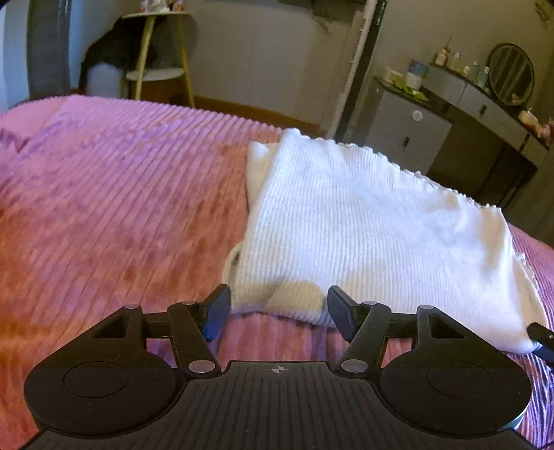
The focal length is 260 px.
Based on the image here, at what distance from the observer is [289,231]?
0.628 ft

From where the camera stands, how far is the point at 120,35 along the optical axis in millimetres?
1005

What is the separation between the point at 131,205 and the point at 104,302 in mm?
98

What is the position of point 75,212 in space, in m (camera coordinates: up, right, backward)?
(0.015, -0.188, -0.185)

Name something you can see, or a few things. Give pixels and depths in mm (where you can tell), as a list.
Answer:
- tall tower fan [357, 66]: 1058 mm
- small white ribbed knit garment [374, 225]: 226 mm
- round mirror [511, 74]
- small wooden side table [158, 45]: 1257 mm
- grey cabinet [405, 130]: 1067 mm
- pink ribbed bedspread [114, 208]: 201 mm

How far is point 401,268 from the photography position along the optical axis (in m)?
0.19

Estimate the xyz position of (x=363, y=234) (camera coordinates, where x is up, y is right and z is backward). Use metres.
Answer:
(-0.005, 0.071, -0.212)

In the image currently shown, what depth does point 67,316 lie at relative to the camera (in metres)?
0.12

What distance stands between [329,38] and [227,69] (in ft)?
2.18

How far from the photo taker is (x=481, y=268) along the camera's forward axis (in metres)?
0.23

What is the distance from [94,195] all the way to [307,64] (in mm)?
1523

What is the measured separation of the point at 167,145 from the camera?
0.28 meters

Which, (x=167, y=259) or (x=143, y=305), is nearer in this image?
(x=143, y=305)

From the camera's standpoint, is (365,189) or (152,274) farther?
(365,189)

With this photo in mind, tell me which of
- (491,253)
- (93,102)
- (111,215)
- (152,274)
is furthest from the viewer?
(93,102)

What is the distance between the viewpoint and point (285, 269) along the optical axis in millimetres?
167

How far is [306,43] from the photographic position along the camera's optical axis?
1.24 m

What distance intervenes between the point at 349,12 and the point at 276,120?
861 millimetres
